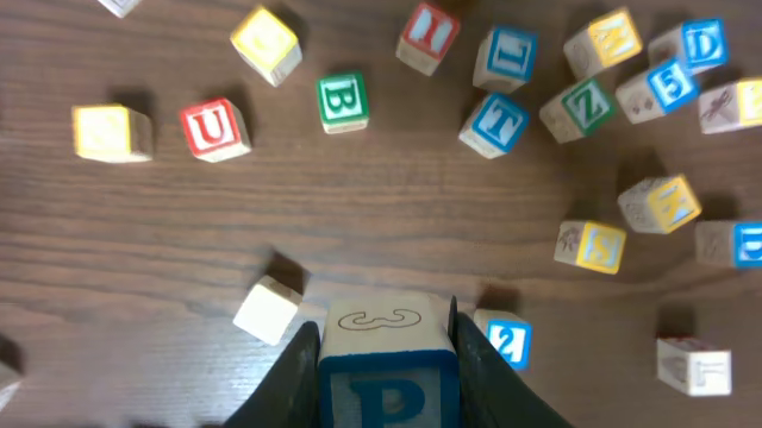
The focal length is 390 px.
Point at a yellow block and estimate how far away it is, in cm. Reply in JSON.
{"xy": [612, 30], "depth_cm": 25.6}
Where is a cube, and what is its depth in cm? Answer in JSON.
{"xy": [263, 39], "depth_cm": 23.8}
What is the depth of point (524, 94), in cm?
28.2
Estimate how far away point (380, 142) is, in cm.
27.4
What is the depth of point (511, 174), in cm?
28.2
